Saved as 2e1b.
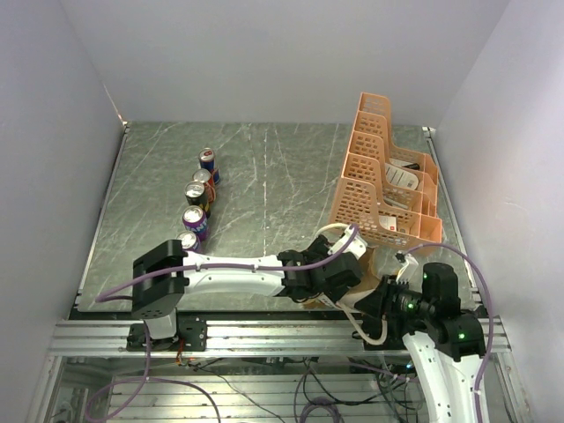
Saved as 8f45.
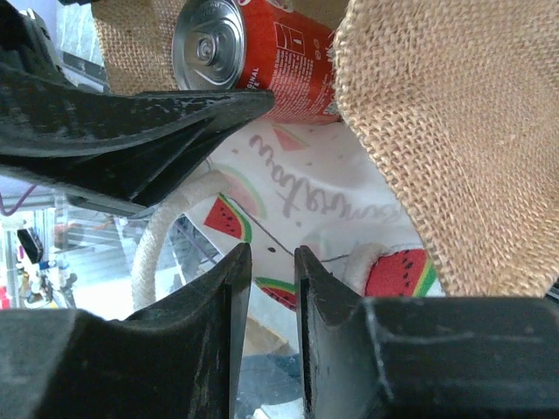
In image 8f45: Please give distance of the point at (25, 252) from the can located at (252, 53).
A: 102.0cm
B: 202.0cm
A
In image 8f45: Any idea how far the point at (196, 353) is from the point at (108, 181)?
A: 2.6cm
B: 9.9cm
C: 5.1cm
B
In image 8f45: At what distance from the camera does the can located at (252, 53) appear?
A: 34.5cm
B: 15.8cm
B
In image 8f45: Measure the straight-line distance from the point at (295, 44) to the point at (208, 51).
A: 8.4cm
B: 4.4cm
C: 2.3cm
B
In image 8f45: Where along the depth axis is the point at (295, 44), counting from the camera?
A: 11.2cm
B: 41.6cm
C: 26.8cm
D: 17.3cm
D
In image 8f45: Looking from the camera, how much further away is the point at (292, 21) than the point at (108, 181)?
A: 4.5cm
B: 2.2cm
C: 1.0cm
A
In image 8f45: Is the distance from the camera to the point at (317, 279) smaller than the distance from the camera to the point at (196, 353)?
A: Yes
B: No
B
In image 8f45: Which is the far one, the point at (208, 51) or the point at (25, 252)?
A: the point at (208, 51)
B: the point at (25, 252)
B
